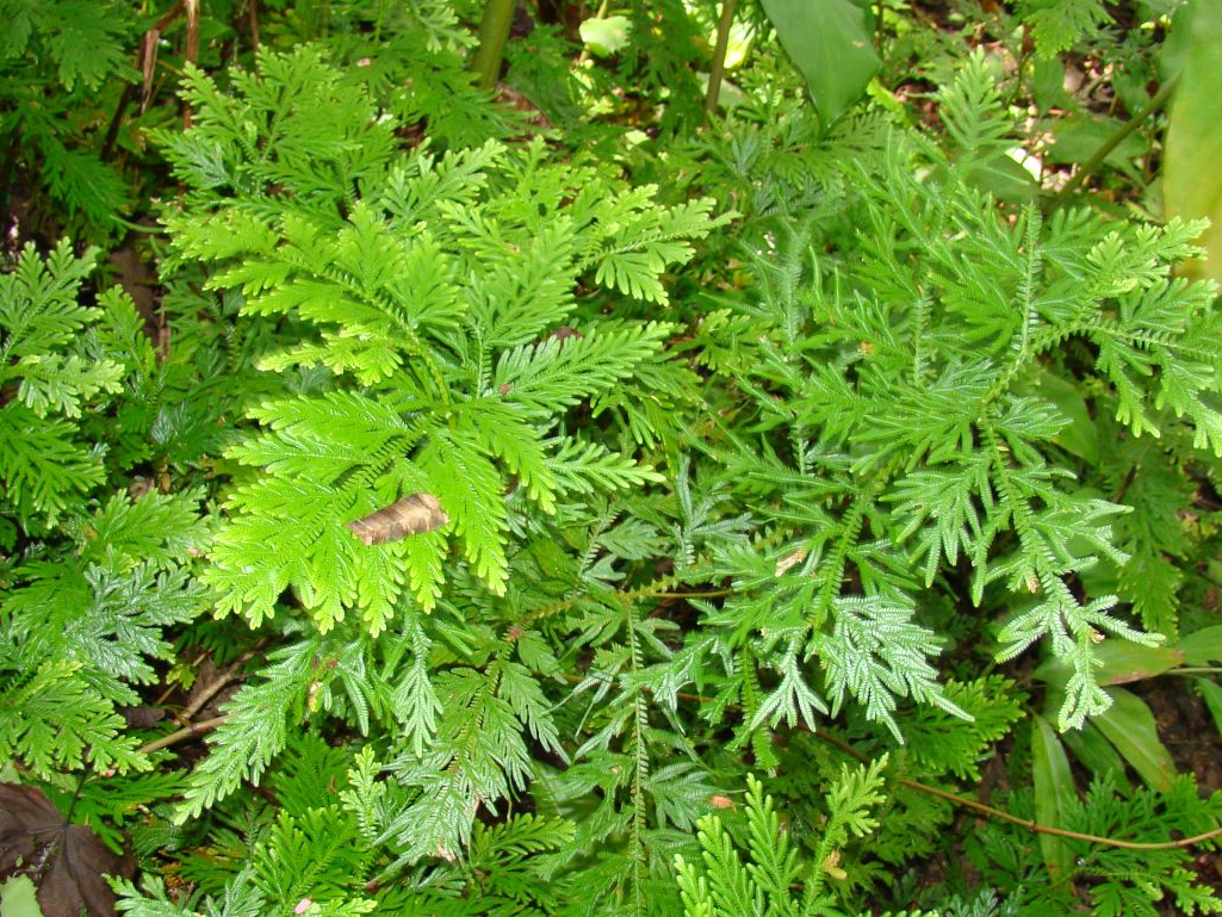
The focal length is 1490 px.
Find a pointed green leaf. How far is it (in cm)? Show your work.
Location: (1052, 791)
Endpoints: (1047, 719), (1058, 871)
Size in pixels = sqrt((1058 - 1047)**2 + (871 - 719)**2) = 152 px
Physical size ~ 11.8 cm
Distance = focal length * physical size / size in pixels = 1490 * 11.8 / 152 = 115.7 cm
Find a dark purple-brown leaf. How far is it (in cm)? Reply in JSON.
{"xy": [35, 853], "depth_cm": 85.9}
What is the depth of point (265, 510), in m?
0.657
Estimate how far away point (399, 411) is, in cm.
72.0
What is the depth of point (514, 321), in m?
0.733
